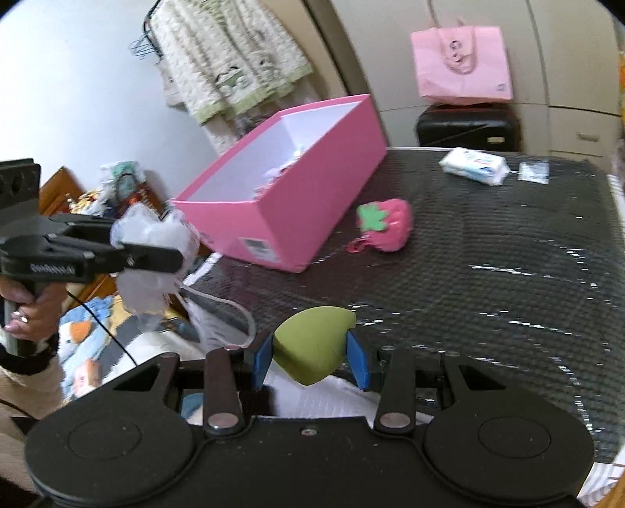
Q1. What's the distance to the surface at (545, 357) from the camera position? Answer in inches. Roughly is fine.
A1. Depth: 6 inches.

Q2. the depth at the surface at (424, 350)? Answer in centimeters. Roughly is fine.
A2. That's 21 centimeters.

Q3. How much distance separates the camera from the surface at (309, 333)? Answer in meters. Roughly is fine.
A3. 0.14 meters or so.

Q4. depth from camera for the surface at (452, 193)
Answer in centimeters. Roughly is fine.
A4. It's roughly 32 centimeters from the lens.

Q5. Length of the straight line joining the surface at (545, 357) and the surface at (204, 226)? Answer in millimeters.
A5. Looks like 419 millimeters.

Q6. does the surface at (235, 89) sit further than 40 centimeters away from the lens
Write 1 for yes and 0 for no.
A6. 1

